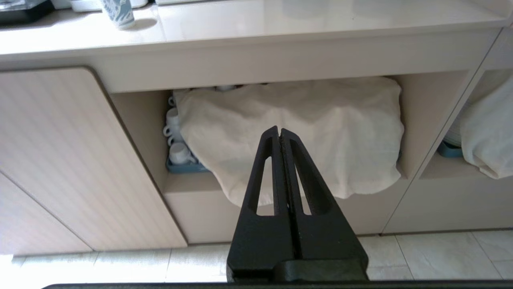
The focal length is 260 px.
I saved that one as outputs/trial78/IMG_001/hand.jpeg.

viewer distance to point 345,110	77.0 centimetres
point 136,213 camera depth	90.0 centimetres
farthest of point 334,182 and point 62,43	point 334,182
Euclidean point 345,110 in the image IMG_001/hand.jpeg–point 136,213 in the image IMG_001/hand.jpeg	76.7 centimetres
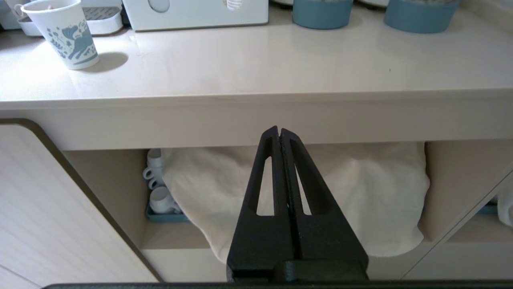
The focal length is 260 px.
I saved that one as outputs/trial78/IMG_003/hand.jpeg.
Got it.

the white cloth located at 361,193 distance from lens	65.3 centimetres
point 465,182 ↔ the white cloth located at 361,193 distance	22.3 centimetres
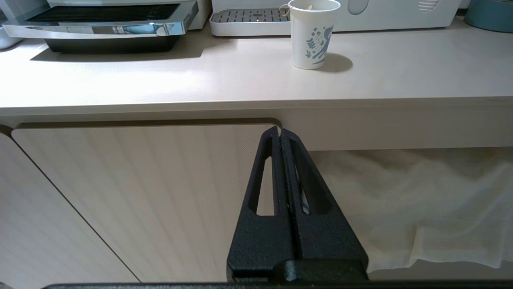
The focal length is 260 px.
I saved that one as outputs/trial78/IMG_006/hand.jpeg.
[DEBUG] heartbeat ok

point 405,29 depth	54.0 centimetres
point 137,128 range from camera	37.6 centimetres
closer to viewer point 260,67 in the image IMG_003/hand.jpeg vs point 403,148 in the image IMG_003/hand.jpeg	point 260,67 in the image IMG_003/hand.jpeg
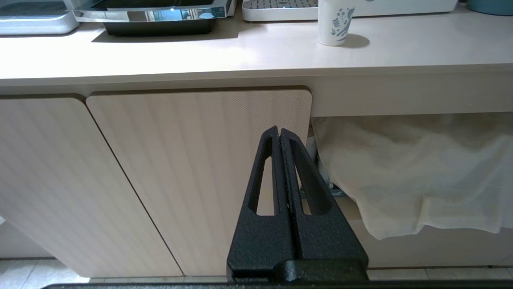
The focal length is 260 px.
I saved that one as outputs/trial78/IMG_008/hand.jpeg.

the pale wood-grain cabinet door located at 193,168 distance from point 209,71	24.1 centimetres
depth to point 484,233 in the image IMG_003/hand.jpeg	72.1 centimetres
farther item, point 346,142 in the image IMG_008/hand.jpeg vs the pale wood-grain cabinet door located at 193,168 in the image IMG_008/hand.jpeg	point 346,142 in the image IMG_008/hand.jpeg
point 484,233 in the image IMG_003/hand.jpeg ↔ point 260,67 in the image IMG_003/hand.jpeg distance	78.8 centimetres
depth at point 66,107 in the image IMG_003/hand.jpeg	36.7 centimetres
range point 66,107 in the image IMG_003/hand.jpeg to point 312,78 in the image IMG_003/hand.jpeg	35.2 centimetres
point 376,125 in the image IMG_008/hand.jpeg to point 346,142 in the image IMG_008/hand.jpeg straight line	11.4 centimetres
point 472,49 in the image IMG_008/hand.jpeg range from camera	46.5 centimetres
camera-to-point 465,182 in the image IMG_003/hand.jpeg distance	58.8 centimetres
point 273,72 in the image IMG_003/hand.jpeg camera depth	39.7 centimetres
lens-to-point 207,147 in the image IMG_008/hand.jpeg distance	53.8 centimetres
